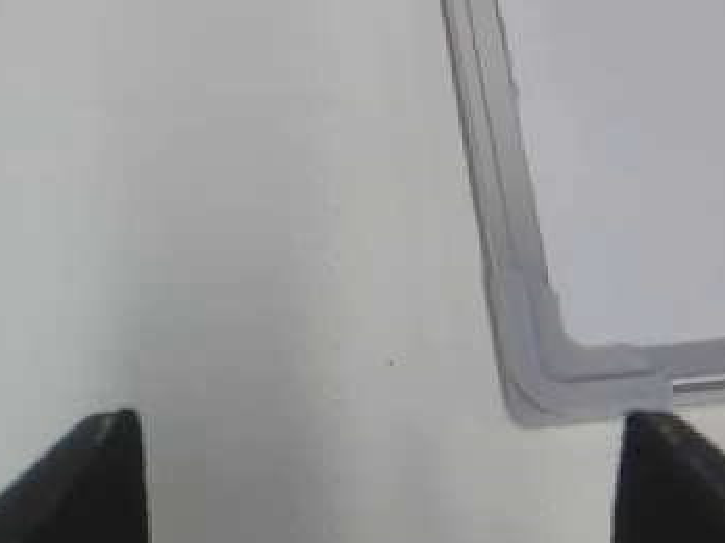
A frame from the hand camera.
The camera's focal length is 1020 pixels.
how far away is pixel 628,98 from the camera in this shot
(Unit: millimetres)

approx. 361 millimeters

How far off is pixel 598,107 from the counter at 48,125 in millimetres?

approx. 201 millimeters

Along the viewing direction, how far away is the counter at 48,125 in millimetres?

approx. 378 millimeters

